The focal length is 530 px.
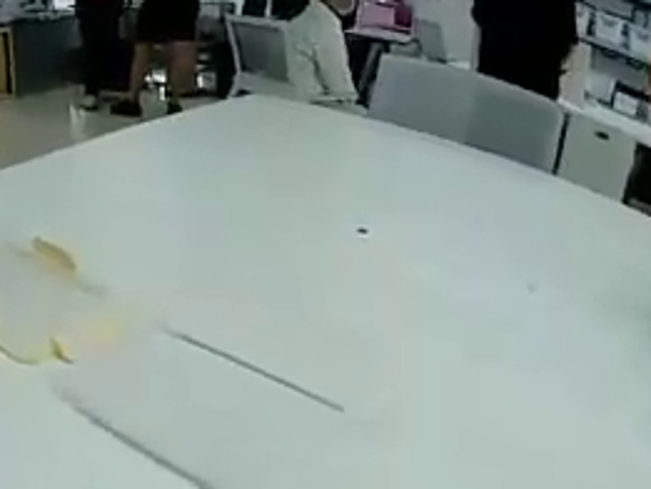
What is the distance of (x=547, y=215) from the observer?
0.817 metres

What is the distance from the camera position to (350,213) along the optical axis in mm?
672

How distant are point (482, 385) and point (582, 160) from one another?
251.9 cm

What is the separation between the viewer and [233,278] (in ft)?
1.594

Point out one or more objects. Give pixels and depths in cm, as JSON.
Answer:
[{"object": "container", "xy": [16, 300], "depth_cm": 38.9}]

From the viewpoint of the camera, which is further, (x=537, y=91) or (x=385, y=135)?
(x=537, y=91)

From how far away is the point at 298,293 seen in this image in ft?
1.578

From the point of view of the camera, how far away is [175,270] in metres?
0.480

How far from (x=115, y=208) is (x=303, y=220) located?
0.223 meters

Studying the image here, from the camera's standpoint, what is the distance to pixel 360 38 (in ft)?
9.871

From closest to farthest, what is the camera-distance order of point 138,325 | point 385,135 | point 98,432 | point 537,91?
point 98,432 < point 138,325 < point 385,135 < point 537,91

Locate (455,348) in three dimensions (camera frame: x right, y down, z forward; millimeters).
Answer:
(117, 86, 446)

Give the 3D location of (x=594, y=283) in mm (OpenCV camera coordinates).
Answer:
(362, 40, 627)

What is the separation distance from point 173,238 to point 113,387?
232 millimetres

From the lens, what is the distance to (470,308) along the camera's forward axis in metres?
0.513

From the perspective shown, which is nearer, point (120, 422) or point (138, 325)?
point (120, 422)

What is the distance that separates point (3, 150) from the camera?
2701mm

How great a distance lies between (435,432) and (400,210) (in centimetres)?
39.7
